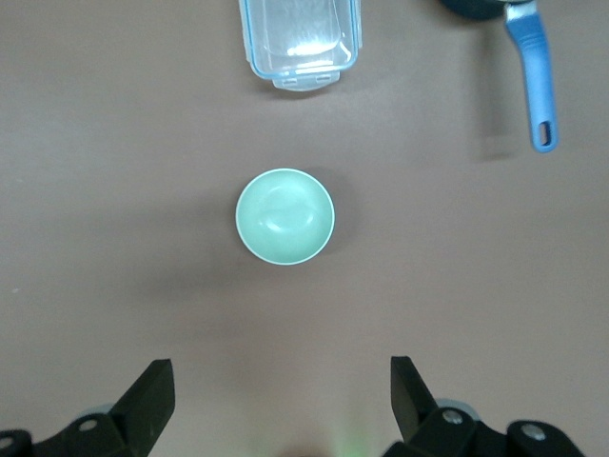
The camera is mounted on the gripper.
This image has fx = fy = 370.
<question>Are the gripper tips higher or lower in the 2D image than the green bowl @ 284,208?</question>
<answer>lower</answer>
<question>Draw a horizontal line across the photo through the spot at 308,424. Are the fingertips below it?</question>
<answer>no</answer>
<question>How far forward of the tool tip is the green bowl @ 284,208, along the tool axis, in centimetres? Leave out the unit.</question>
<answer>39.0</answer>
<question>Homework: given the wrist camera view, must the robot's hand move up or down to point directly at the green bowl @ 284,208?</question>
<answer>up</answer>
